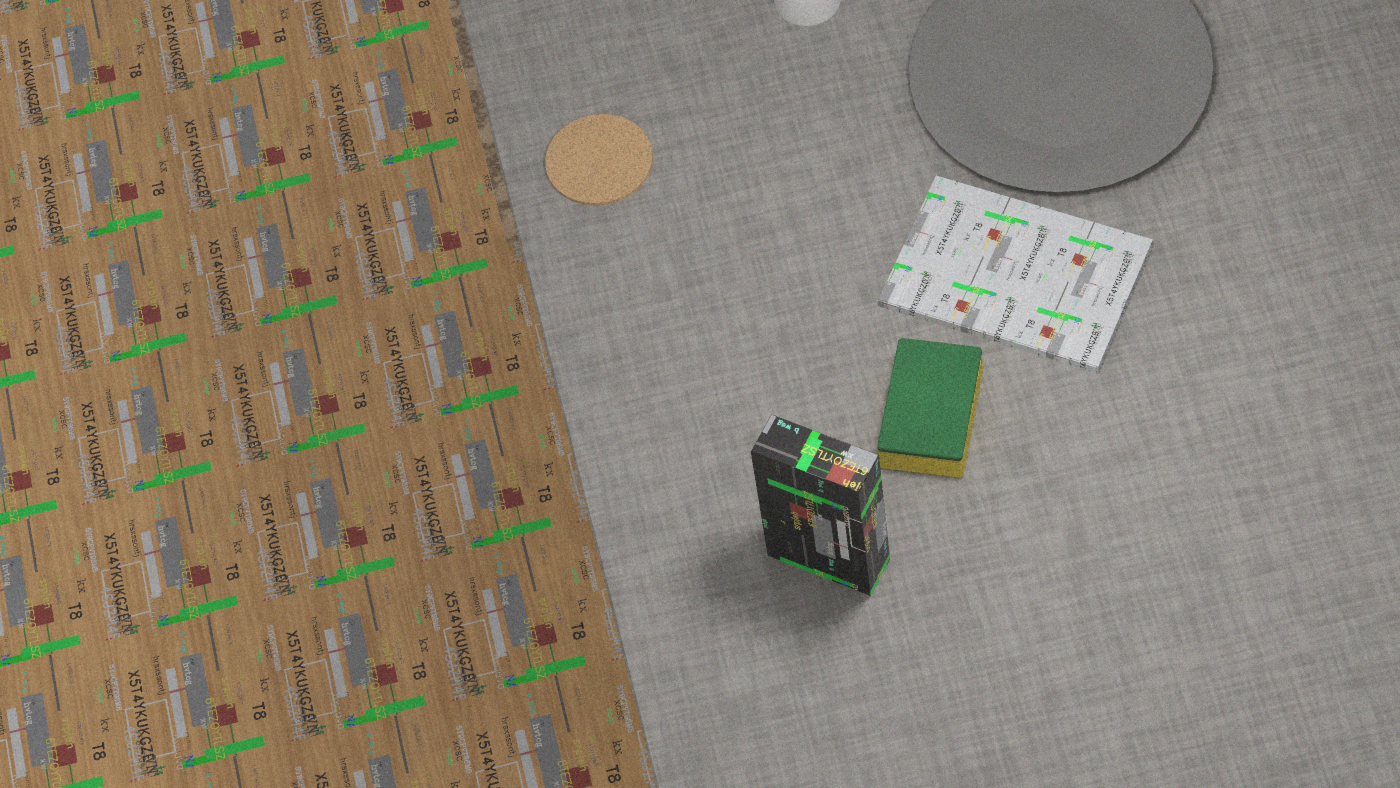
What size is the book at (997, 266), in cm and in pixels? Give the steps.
Real span ≈ 19.9 cm
Opposite edges: (906, 239), (1126, 306)
Span in pixels = sqrt((1126 - 906)^2 + (306 - 239)^2) = 230 px
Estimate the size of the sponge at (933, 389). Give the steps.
Real span ≈ 11.4 cm
Opposite edges: (918, 472), (942, 343)
Span in pixels = sqrt((942 - 918)^2 + (472 - 343)^2) = 131 px
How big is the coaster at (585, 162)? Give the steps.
Real span ≈ 9.4 cm
Opposite edges: (547, 172), (650, 146)
Span in pixels = sqrt((650 - 547)^2 + (172 - 146)^2) = 106 px
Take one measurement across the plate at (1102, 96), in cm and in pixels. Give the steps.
Real span ≈ 25.6 cm
Opposite edges: (913, 96), (1207, 96)
Span in pixels = 1207 - 913 = 294 px
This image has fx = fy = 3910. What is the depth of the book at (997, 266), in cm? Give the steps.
Depth = focal length * real span / span in pixels = 3910 * 19.9 / 230 = 338.3 cm
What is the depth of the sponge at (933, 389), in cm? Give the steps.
Depth = focal length * real span / span in pixels = 3910 * 11.4 / 131 = 340.3 cm
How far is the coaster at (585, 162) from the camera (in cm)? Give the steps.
Depth = focal length * real span / span in pixels = 3910 * 9.4 / 106 = 346.7 cm
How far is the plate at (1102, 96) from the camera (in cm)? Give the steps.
Depth = focal length * real span / span in pixels = 3910 * 25.6 / 294 = 340.5 cm
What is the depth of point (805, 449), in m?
3.070
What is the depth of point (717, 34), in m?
3.500
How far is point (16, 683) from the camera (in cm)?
408.8
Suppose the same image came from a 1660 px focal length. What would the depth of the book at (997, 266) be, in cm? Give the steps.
Depth = focal length * real span / span in pixels = 1660 * 19.9 / 230 = 143.6 cm
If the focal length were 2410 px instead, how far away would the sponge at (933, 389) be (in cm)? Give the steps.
Depth = focal length * real span / span in pixels = 2410 * 11.4 / 131 = 209.7 cm
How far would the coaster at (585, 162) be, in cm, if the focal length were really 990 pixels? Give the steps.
Depth = focal length * real span / span in pixels = 990 * 9.4 / 106 = 87.8 cm
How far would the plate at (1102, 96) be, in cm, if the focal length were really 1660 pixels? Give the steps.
Depth = focal length * real span / span in pixels = 1660 * 25.6 / 294 = 144.5 cm
